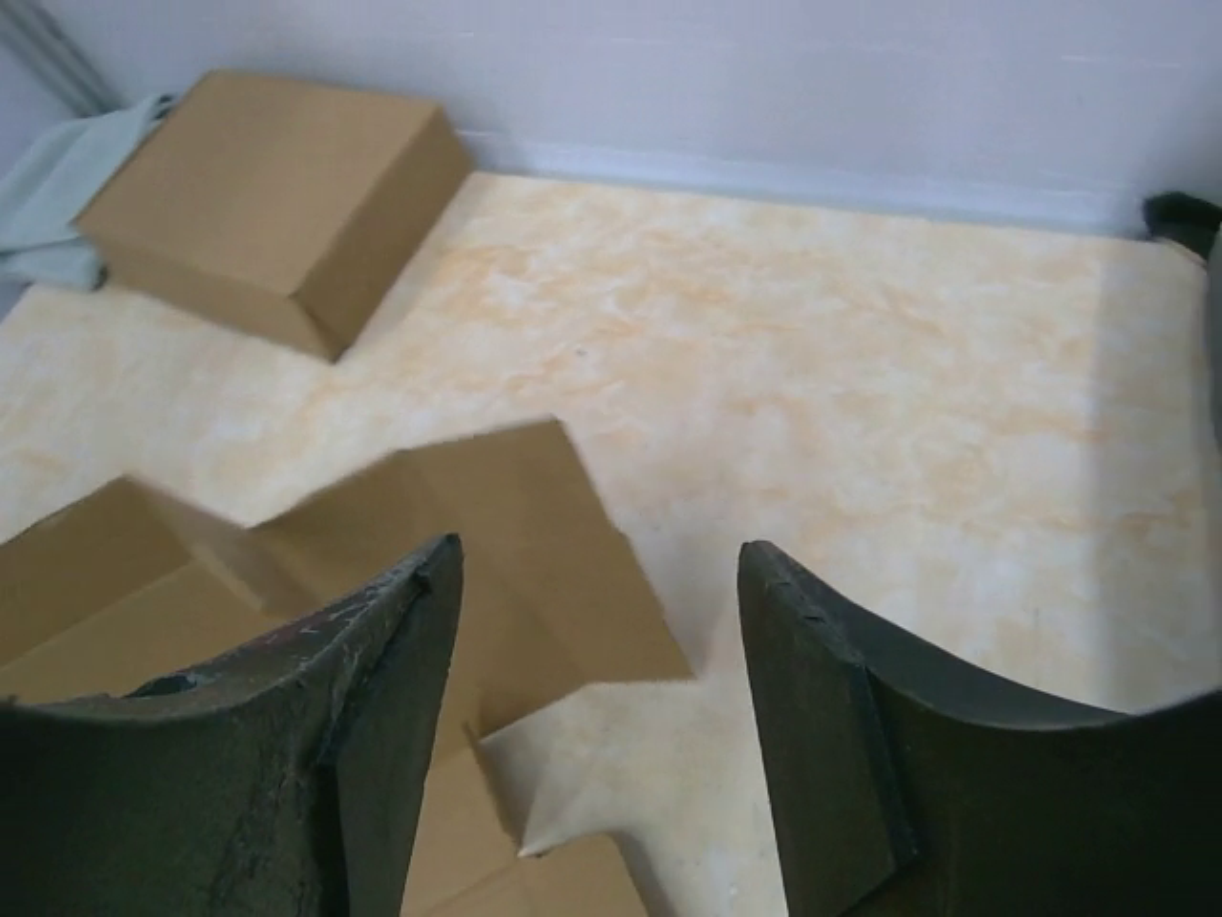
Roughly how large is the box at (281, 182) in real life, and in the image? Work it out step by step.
Real size ≈ 20.6 cm
Endpoints: (193, 311), (345, 90)
Size in the image = √((345 - 193)² + (311 - 90)²) = 268 px
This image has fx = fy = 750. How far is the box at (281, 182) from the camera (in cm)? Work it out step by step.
Distance from the camera = focal length · real size / size in the image = 750 · 20.6 / 268 = 57.6 cm
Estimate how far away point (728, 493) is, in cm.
41.7
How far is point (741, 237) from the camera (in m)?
0.49
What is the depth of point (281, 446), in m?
0.51
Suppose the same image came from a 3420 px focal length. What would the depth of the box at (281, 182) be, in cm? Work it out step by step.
Distance from the camera = focal length · real size / size in the image = 3420 · 20.6 / 268 = 262.9 cm
